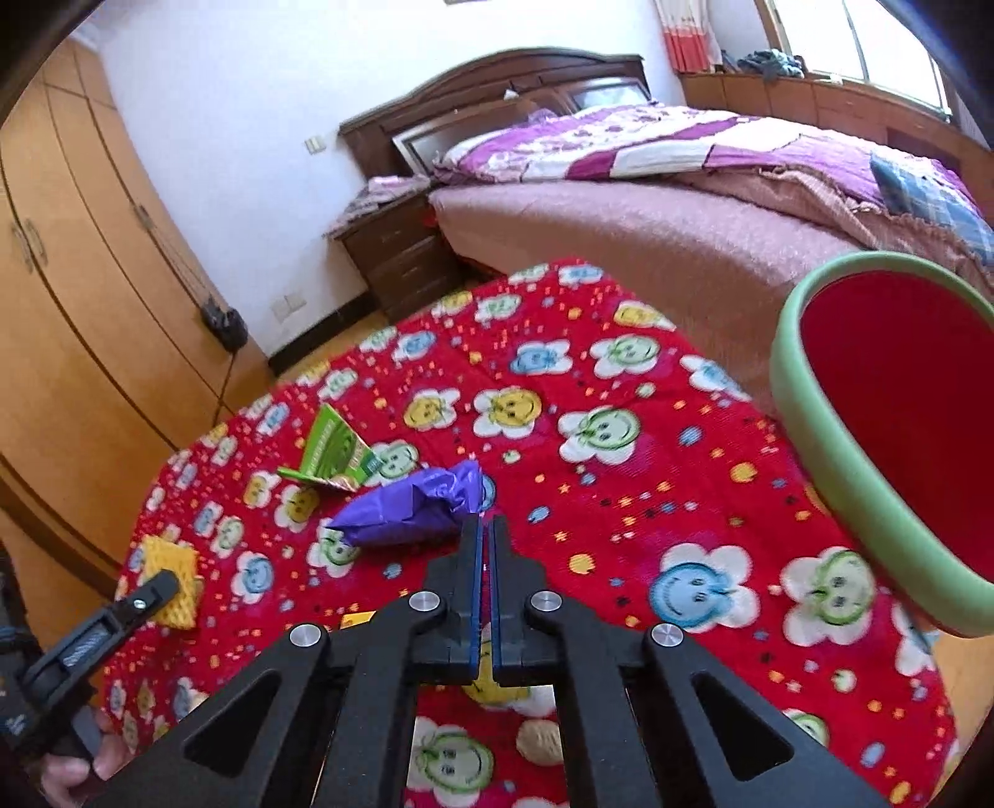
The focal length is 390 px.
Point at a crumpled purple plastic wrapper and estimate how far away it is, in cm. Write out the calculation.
Location: (407, 510)
Endpoints: (400, 478), (419, 541)
Apparent size = sqrt((419 - 400)**2 + (541 - 478)**2) = 66 px
Real size ~ 2.8 cm
Depth = focal length * real size / apparent size = 390 * 2.8 / 66 = 16.5 cm
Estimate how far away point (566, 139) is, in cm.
124.1
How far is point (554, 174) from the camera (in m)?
0.96
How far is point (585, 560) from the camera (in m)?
0.14
